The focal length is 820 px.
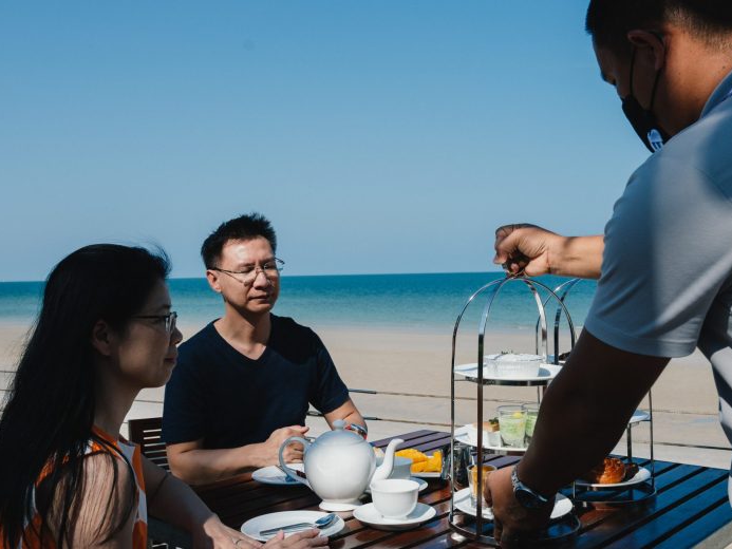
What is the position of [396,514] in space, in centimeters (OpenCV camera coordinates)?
(8, 60, 203)

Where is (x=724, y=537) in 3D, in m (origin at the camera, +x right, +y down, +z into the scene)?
(0.90, 0.67, 2.04)

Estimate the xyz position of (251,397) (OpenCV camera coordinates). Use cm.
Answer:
(-45, 49, 326)

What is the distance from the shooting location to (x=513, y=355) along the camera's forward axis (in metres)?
2.05

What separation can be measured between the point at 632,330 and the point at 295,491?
1.56 meters

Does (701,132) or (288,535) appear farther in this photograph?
(288,535)

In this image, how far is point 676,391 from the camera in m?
11.9

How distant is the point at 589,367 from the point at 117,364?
95 cm

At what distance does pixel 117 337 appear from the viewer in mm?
1639

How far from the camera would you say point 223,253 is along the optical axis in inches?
134

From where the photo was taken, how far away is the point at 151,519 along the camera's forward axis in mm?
2073

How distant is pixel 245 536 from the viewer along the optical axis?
6.28 ft

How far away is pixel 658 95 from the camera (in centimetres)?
129

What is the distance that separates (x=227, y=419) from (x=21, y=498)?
70.4 inches

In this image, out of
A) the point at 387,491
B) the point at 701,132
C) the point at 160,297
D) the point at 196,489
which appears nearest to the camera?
the point at 701,132

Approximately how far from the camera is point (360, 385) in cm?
1383

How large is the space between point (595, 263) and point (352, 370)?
14804 mm

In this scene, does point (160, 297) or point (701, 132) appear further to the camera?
point (160, 297)

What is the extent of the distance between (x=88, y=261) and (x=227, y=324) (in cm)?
174

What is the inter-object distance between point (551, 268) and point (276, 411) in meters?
1.62

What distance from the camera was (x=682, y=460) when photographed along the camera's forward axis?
256 inches

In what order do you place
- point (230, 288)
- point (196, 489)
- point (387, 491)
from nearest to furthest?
point (387, 491)
point (196, 489)
point (230, 288)
